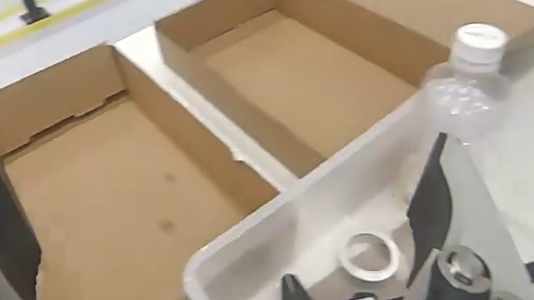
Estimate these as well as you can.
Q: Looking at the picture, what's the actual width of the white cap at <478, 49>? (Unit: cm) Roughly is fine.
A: 3
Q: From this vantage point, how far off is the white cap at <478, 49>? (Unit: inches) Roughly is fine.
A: 11
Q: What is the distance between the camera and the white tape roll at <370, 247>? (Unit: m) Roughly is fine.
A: 0.38
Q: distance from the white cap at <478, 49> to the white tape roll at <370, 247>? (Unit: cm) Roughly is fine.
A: 19
